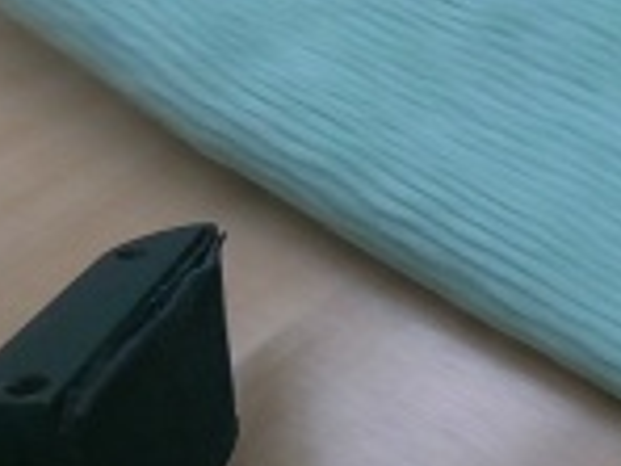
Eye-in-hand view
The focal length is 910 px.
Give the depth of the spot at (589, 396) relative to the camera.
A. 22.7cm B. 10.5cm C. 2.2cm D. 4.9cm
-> B. 10.5cm
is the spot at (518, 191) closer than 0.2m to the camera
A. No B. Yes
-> B. Yes
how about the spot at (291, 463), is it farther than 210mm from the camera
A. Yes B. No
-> B. No
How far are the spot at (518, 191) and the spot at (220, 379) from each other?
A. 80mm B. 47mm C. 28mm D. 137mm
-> B. 47mm
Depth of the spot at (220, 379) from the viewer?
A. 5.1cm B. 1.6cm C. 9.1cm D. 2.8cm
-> C. 9.1cm
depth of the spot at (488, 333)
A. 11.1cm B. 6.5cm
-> A. 11.1cm
